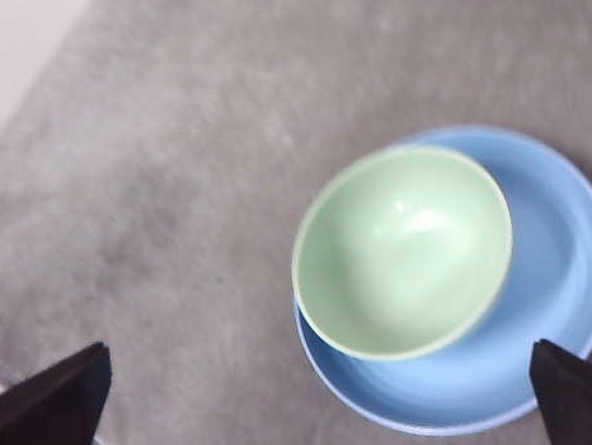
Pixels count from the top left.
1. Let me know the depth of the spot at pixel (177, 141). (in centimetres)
57.6 centimetres.
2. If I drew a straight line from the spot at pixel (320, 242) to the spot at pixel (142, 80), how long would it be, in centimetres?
38.3 centimetres.
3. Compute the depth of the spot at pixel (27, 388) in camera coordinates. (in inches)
4.0 inches.
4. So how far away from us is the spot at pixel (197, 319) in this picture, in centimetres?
46.0 centimetres.
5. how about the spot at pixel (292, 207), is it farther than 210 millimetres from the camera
Yes.
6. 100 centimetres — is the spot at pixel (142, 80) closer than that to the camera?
Yes.
